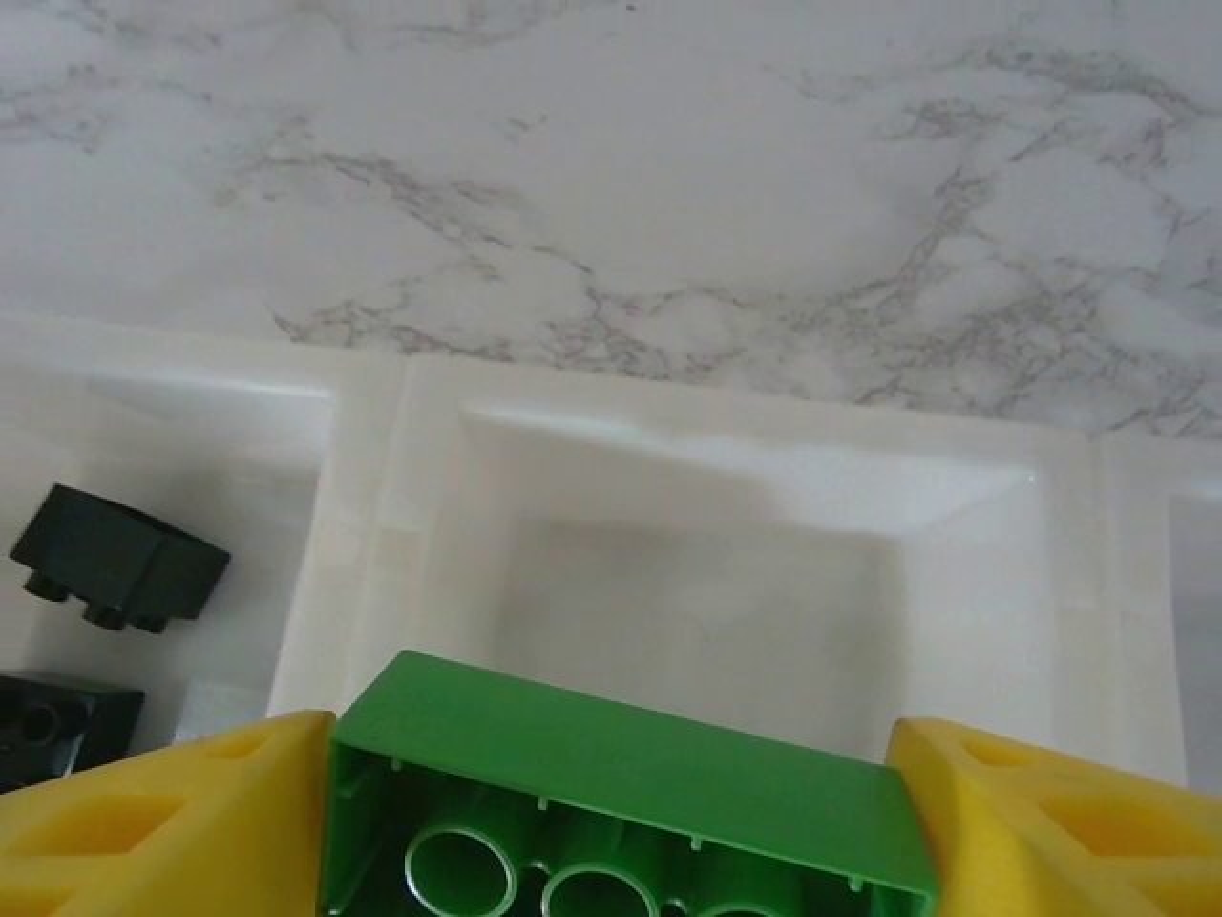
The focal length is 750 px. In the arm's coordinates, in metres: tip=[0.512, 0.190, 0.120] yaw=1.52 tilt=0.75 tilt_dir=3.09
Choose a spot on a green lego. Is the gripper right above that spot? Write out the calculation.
Green lego: at (631, 765)
Spot straight below the gripper: (615, 754)
Gap right in the picture ≈ 0.002 m
Gap up in the picture ≈ 0.000 m
Picture right, in the arm's axes = (cos(yaw), sin(yaw)) = (cos(1.52), sin(1.52)) = (0.051, 0.999)
Picture up, in the arm's axes = (-sin(yaw), cos(yaw)) = (-0.999, 0.051)
Move = gap right · picture right + gap up · picture up = 0.002 · (0.051, 0.999) + 0.000 · (-0.999, 0.051) = (0.000, 0.002) m
New position = tip + move = (0.512, 0.190) + (0.000, 0.002) = (0.512, 0.192) m
Distance to move = √(0.000² + 0.002²) = 0.002 m
Lined up (within 0.02 m)? 0.002 < 0.02, so yes
